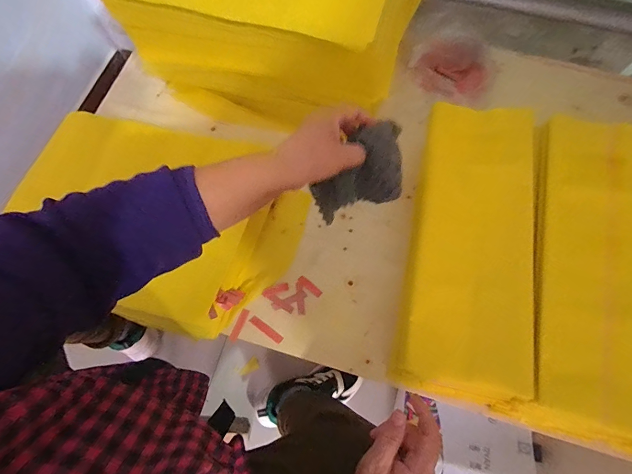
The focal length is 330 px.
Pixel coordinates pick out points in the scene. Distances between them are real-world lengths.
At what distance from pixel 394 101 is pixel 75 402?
0.579 m

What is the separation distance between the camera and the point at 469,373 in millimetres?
364

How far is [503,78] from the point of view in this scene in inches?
23.87

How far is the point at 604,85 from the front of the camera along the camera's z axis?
23.93 inches

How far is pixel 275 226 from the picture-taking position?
50.9 cm

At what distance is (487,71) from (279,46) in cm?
35.6

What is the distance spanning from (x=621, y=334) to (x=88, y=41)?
51.56 inches

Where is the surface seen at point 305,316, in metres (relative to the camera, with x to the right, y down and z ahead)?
(-0.015, 0.112, 0.469)

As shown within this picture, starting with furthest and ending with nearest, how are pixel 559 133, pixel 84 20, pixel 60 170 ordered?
pixel 84 20 > pixel 60 170 > pixel 559 133

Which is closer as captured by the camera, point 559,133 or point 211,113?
point 559,133

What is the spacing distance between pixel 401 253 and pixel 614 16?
57.4 cm

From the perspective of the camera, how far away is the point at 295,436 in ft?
1.510

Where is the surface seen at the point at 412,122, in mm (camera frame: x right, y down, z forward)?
(166, -197, 571)

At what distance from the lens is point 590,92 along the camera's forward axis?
598 millimetres

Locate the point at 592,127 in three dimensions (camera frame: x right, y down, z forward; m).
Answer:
(0.351, -0.139, 0.421)

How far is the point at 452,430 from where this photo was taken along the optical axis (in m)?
0.667

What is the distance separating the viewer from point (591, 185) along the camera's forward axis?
39.4 cm

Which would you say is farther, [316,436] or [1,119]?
[1,119]

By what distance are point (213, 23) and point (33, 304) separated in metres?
0.362

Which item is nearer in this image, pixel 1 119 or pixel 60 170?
pixel 60 170

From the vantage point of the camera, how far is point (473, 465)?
2.120ft

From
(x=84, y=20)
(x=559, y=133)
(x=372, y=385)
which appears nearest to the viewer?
(x=559, y=133)

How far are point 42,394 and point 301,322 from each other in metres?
0.296
